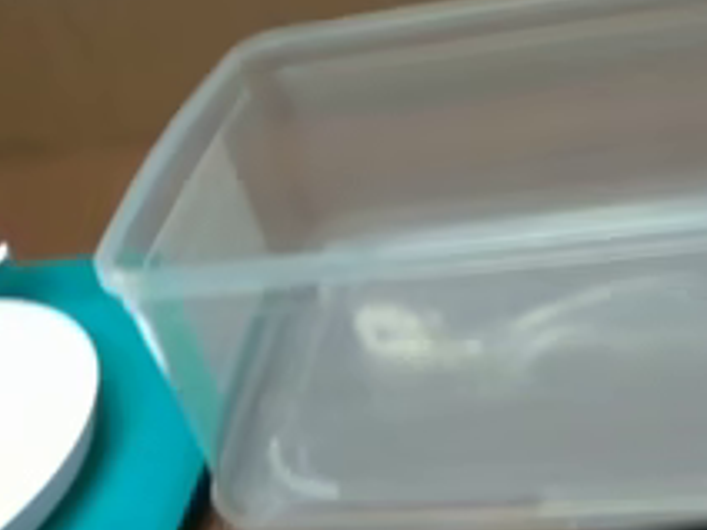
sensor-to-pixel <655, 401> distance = 30 cm
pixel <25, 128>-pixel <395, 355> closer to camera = pixel <395, 355>
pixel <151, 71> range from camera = 64 cm
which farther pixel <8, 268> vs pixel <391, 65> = pixel <8, 268>
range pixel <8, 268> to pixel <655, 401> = 32 cm
